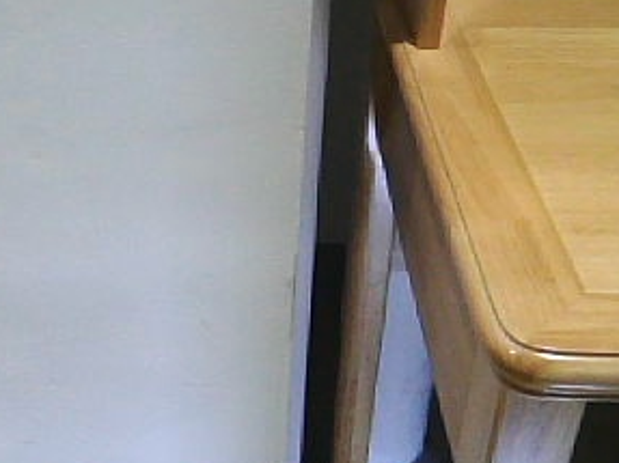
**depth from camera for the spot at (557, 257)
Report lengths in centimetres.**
About 49.5cm.

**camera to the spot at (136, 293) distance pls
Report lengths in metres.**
It's roughly 0.775m from the lens.

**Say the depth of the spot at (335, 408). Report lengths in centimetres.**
It's roughly 120.2cm from the lens.

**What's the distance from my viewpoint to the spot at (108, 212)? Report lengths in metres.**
I'd say 0.736m.

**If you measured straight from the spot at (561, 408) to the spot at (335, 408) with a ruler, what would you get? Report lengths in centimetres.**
I'd say 74.8cm.

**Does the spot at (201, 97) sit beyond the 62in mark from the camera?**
nope

